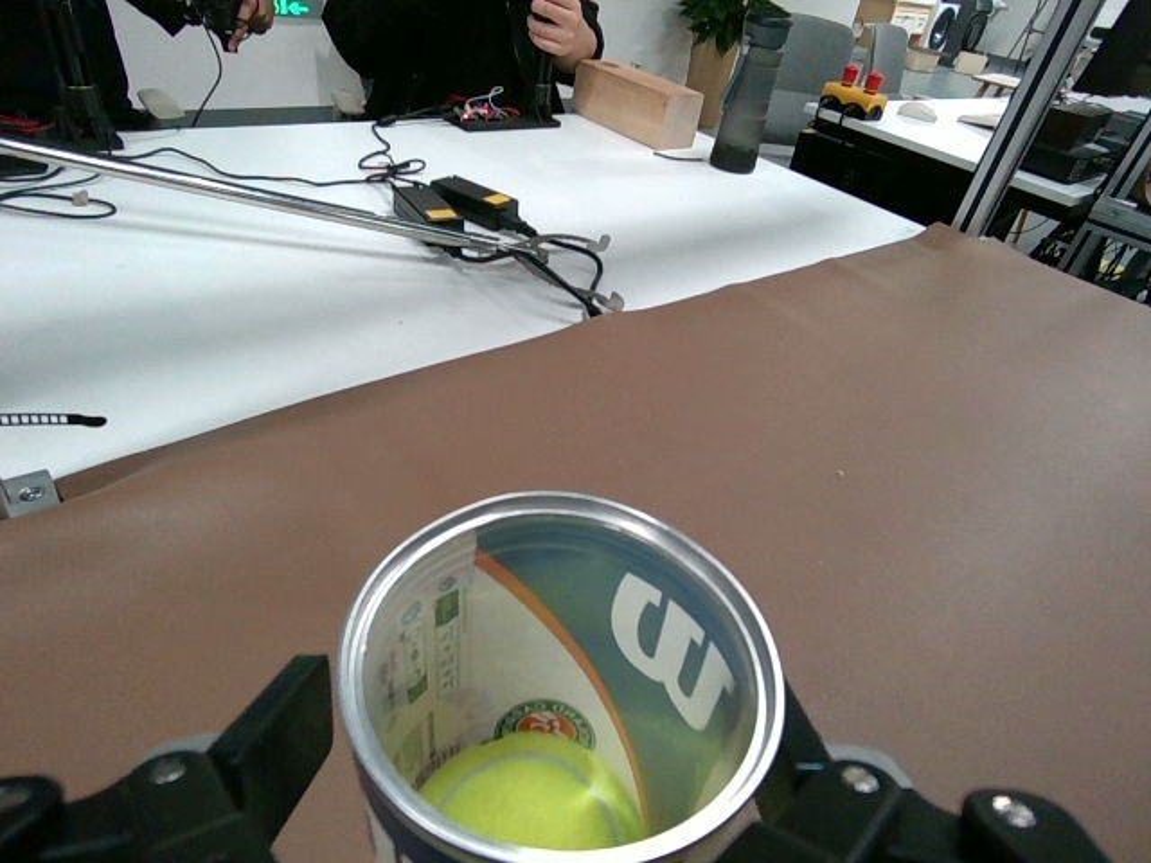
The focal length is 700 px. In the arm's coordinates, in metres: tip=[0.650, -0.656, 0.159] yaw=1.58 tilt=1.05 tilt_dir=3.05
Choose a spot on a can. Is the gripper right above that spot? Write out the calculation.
Can: at (558, 612)
Where the gripper would land: (529, 743)
Gap right in the image ≈ 0.003 m
Gap up in the image ≈ 0.015 m
Image right, in the arm's axes = (cos(yaw), sin(yaw)) = (cos(1.58), sin(1.58)) = (-0.009, 1.000)
Image up, in the arm's axes = (-sin(yaw), cos(yaw)) = (-1.000, -0.009)
Move = gap right × image right + gap up × image up = 0.003 × (-0.009, 1.000) + 0.015 × (-1.000, -0.009) = (-0.015, 0.003) m
Target = tip + move = (0.650, -0.656) + (-0.015, 0.003) = (0.635, -0.653) m
Distance to move = √((-0.015)² + 0.003²) = 0.015 m
Lined up (within 0.02 m)? 0.015 < 0.02, so yes
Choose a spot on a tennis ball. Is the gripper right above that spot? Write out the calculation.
Tennis ball: at (533, 790)
Where the gripper would land: (529, 743)
Gap right in the image ≈ 0.002 m
Gap up in the image ≈ -0.010 m
Image right, in the arm's axes = (cos(yaw), sin(yaw)) = (cos(1.58), sin(1.58)) = (-0.009, 1.000)
Image up, in the arm's axes = (-sin(yaw), cos(yaw)) = (-1.000, -0.009)
Move = gap right × image right + gap up × image up = 0.002 × (-0.009, 1.000) + (-0.010) × (-1.000, -0.009) = (0.010, 0.002) m
Target = tip + move = (0.650, -0.656) + (0.010, 0.002) = (0.660, -0.654) m
Distance to move = √(0.010² + 0.002²) = 0.010 m
Lined up (within 0.02 m)? 0.010 < 0.02, so yes
